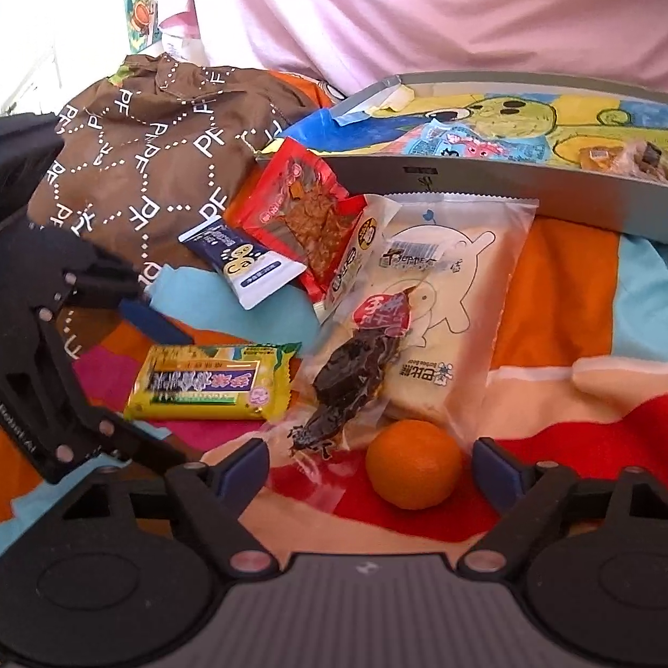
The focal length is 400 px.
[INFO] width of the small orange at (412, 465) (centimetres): 3.6
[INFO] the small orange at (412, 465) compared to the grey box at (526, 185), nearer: small orange
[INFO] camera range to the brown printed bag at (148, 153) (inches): 12.7
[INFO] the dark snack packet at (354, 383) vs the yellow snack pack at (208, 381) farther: yellow snack pack
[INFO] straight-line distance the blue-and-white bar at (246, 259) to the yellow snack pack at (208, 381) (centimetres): 8.9
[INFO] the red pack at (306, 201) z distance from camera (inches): 10.1
